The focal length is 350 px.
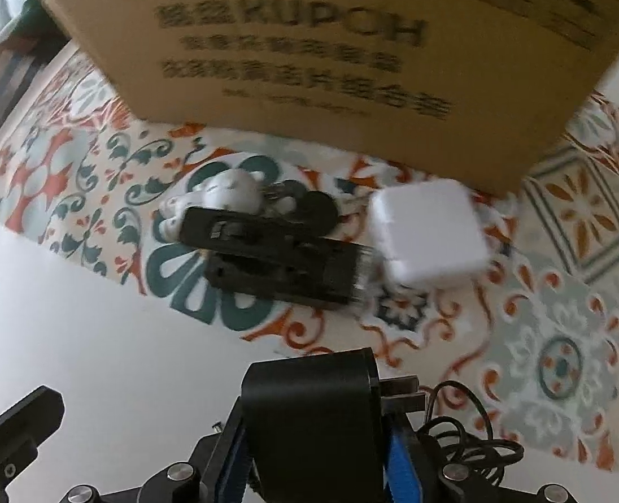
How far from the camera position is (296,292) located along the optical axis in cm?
13.4

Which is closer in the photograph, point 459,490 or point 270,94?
point 459,490

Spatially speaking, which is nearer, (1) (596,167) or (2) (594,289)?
(2) (594,289)

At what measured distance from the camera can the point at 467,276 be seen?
5.23 inches

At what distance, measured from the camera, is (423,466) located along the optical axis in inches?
2.60

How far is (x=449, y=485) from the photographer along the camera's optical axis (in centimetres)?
5.8

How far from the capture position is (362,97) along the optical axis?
0.442 feet

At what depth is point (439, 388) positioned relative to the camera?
136 mm

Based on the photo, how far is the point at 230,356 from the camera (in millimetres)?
149

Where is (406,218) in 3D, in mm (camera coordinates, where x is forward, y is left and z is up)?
(134, -38, 14)

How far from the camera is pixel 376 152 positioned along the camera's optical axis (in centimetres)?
17.1

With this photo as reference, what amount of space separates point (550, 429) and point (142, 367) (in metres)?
0.205

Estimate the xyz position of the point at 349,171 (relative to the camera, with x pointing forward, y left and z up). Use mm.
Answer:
(176, -20, 42)

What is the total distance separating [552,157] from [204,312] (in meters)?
0.220

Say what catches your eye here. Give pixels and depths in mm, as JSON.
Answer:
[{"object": "cardboard box", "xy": [352, 42], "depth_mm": 108}]

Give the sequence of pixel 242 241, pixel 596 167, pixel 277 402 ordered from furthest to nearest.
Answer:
pixel 596 167, pixel 242 241, pixel 277 402

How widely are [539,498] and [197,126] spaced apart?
9.10 inches

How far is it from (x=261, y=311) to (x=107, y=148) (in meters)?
0.161
